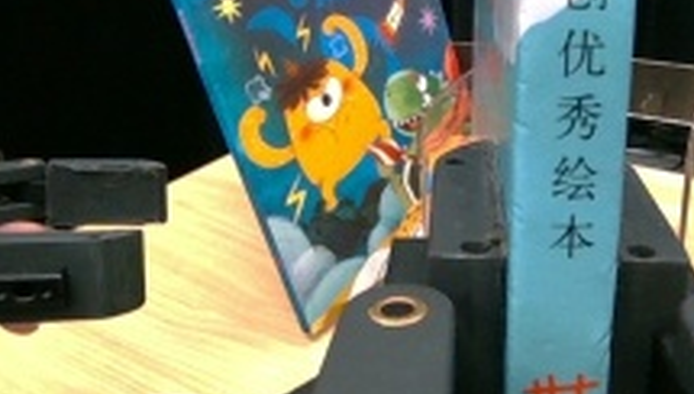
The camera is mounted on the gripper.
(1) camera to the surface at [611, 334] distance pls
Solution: 2.8 in
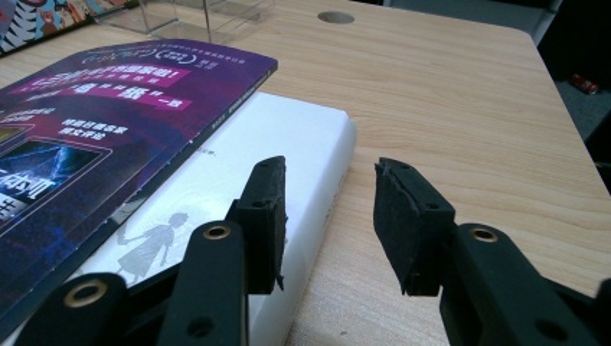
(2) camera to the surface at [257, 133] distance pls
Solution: 6.5 in
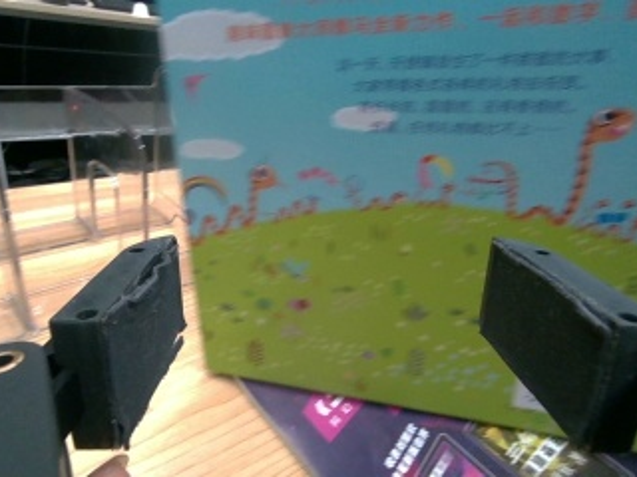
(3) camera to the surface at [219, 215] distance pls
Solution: 8.5 in
